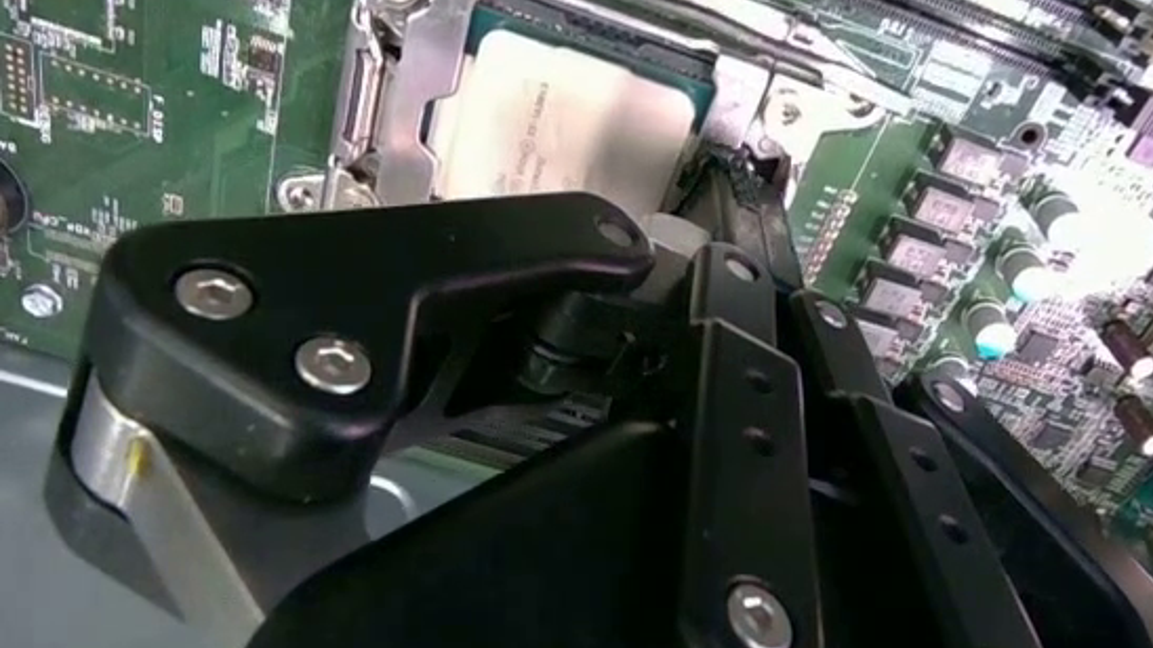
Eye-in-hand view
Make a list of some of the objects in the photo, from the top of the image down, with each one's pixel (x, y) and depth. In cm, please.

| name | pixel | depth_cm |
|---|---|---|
| cylindrical capacitor | [1057, 217] | 15.3 |
| cylindrical capacitor | [1019, 266] | 16.0 |
| cylindrical capacitor | [994, 337] | 16.6 |
| cylindrical capacitor | [952, 367] | 17.6 |

